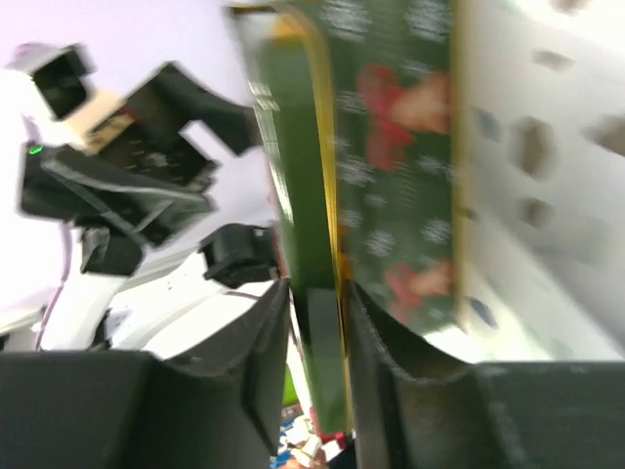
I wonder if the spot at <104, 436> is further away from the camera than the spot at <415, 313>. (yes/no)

No

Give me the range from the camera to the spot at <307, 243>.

0.112 metres

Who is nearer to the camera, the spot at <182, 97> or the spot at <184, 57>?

The spot at <182, 97>

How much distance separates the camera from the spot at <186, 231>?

0.302 metres

